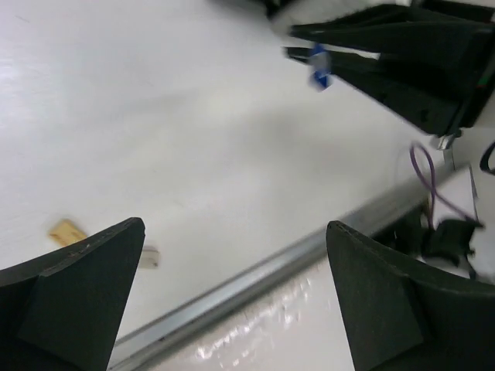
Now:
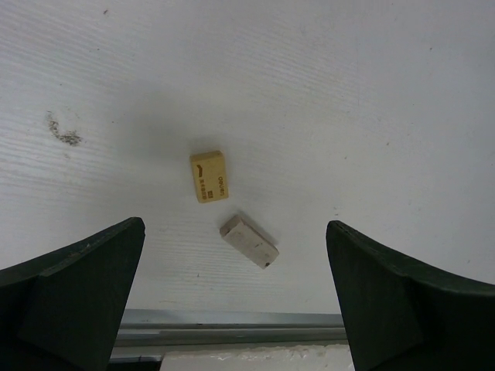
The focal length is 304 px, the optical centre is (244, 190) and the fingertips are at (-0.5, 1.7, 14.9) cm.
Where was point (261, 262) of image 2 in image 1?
[149, 265]
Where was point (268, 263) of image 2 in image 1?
[156, 263]
